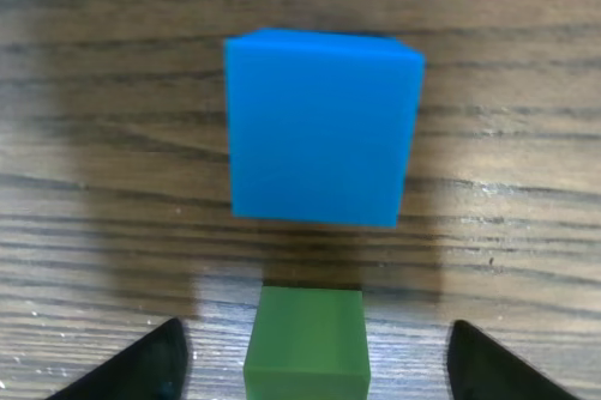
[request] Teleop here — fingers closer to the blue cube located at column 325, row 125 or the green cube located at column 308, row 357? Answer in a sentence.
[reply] Of the blue cube located at column 325, row 125 and the green cube located at column 308, row 357, the one closer to the gripper's fingertips is the green cube.
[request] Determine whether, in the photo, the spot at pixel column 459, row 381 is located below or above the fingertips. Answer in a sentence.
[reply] The spot at pixel column 459, row 381 appears below the fingertips in the photo.
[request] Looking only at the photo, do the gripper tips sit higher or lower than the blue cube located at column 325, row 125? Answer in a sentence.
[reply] The gripper tips are lower in the photo.
